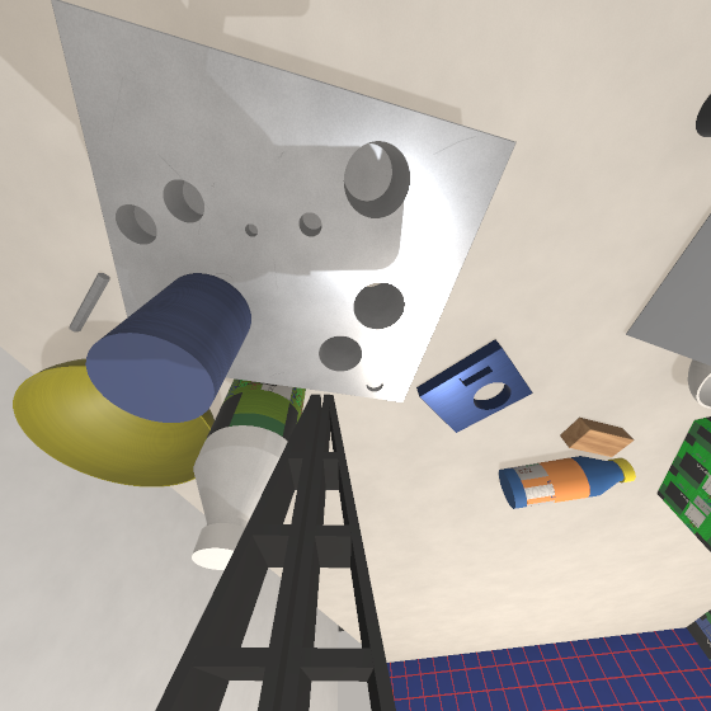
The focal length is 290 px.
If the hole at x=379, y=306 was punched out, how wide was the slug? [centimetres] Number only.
3.3
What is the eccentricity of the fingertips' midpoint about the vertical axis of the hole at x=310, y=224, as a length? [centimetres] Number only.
4.2
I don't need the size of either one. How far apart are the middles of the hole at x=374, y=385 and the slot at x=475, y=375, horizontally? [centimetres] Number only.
11.8
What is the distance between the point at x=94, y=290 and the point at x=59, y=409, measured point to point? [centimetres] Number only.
13.4
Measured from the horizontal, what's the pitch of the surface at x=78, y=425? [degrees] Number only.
52
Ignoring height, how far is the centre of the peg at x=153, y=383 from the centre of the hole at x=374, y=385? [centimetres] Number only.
12.4
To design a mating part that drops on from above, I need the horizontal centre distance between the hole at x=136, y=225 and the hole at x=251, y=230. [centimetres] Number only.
5.9
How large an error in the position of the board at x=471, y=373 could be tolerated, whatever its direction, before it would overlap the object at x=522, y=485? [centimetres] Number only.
11.8
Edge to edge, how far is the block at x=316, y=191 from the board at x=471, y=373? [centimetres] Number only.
5.9
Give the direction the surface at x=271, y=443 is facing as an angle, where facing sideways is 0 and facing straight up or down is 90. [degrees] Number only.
0
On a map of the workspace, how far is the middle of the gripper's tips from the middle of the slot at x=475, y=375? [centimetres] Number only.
18.2
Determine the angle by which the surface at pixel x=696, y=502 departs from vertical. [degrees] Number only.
0
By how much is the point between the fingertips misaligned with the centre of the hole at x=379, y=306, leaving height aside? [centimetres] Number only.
3.1
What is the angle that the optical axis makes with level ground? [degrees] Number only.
55
